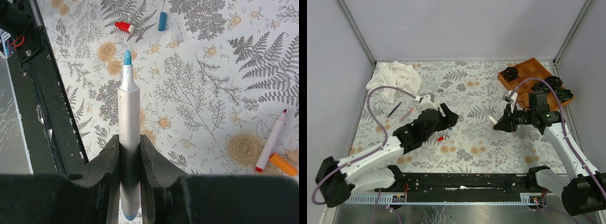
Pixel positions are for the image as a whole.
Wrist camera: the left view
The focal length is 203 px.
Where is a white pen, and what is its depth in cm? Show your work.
Location: (129, 105)
Endpoints: (119, 135), (139, 135)
Size in pixels = 139 - 119 = 20 px
Real size ≈ 1.2 cm
Distance from the camera = focal length × real size / size in pixels = 203 × 1.2 / 20 = 12.2 cm
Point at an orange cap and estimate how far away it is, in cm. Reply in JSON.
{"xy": [283, 164], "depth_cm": 24.4}
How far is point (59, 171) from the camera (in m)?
0.38
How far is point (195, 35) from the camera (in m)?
0.33
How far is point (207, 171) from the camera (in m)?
0.28
